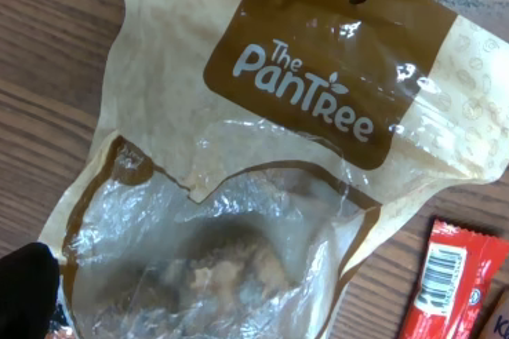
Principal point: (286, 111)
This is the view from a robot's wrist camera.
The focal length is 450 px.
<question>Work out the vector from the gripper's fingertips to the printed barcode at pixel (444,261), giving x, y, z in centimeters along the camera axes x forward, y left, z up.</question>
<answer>(9.4, -6.9, -3.0)</answer>
